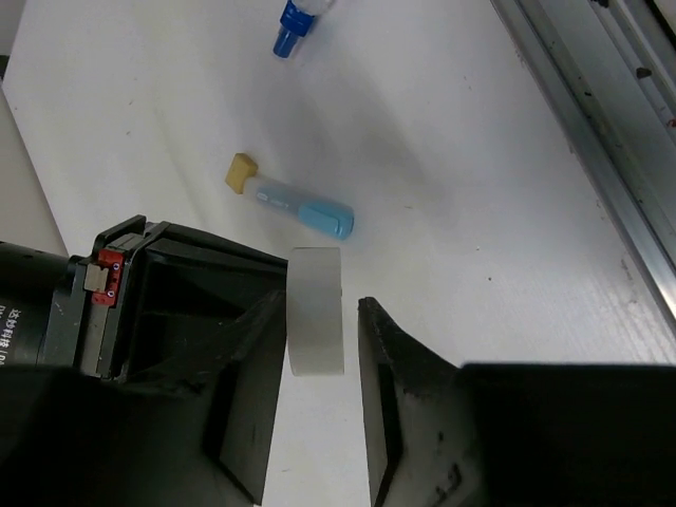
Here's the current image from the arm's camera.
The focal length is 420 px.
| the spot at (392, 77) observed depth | 0.29 m. |
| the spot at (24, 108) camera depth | 0.67 m. |
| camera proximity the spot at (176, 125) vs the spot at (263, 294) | The spot at (263, 294). |
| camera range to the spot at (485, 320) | 0.29 m. |
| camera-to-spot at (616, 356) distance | 0.25 m. |
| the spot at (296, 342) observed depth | 0.15 m. |
